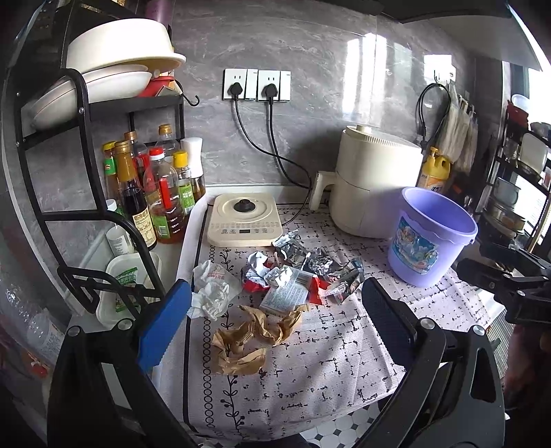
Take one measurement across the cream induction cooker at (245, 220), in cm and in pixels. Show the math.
True size ≈ 17.0 cm
Endpoints: (210, 220), (279, 220)
Apparent size = 279 − 210 = 69 px
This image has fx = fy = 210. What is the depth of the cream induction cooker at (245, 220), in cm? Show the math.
Depth = focal length × true size / apparent size = 210 × 17.0 / 69 = 51.7 cm
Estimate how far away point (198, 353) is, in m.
0.253
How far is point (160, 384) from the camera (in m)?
0.191
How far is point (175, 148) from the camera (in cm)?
46.5
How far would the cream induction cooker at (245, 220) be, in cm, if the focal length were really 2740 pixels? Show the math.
Depth = focal length × true size / apparent size = 2740 × 17.0 / 69 = 675.1 cm
